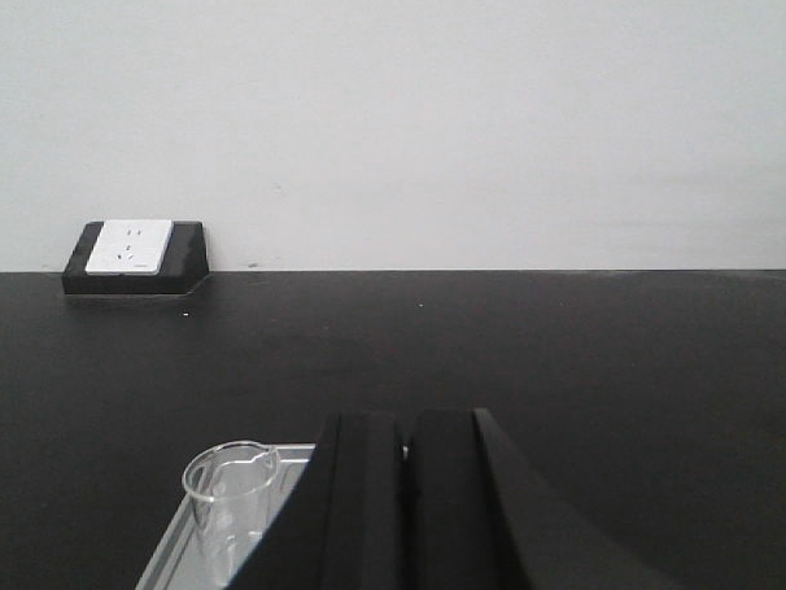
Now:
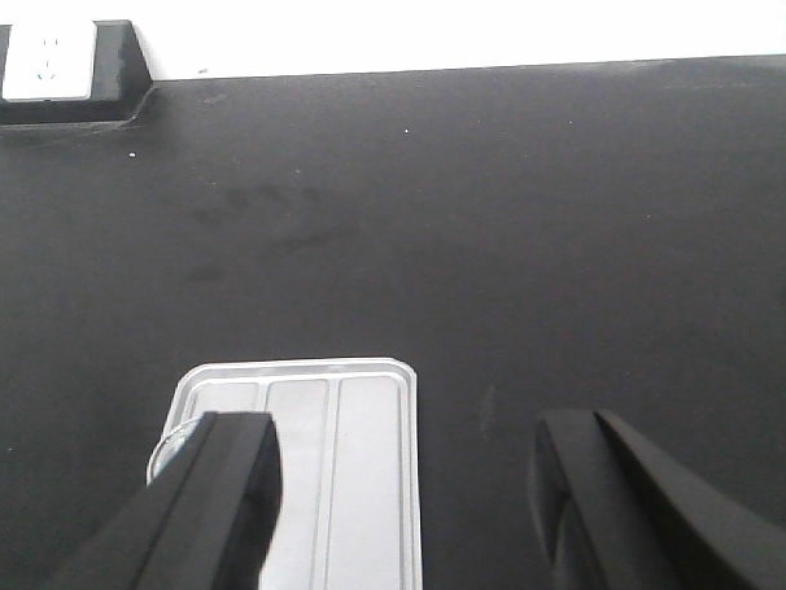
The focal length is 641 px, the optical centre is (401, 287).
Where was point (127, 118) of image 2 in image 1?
[185, 293]
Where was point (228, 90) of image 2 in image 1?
[272, 278]
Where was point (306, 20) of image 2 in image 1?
[343, 227]
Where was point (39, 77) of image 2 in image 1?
[119, 257]
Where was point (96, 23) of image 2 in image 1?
[173, 222]
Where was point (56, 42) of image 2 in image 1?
[139, 233]
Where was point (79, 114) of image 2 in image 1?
[145, 288]
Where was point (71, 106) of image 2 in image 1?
[140, 281]
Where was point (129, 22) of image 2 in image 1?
[200, 224]
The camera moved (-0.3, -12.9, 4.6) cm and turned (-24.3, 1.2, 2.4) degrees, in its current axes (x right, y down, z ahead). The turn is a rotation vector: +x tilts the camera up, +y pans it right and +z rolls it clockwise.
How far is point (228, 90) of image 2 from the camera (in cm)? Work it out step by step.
In image 1: (272, 278)
Lens distortion: small
Without the rotation = (272, 278) rotated by (24.3, -1.2, -2.4) degrees = (237, -7)
Parallax in y = -7 - 90 = -97 px
Pixels from centre = -7 - 287 = -294 px
Depth = (focal length * move down - pixels from centre * move ahead) / parallax = (641 * (-12.9) - (-294) * 4.6) / (-97) = (-8268.9 - (-1352.4)) / (-97) = -6916.5 / (-97) = 71.3 cm
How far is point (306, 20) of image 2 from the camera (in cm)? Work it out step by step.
In image 1: (343, 227)
Lens distortion: small
Without the rotation = (343, 227) rotated by (24.3, -1.2, -2.4) degrees = (311, -75)
Parallax in y = -75 - 20 = -95 px
Pixels from centre = -75 - 287 = -362 px
Depth = (focal length * move down - pixels from centre * move ahead) / parallax = (641 * (-12.9) - (-362) * 4.6) / (-95) = (-8268.9 - (-1665.2)) / (-95) = -6603.7 / (-95) = 69.5 cm
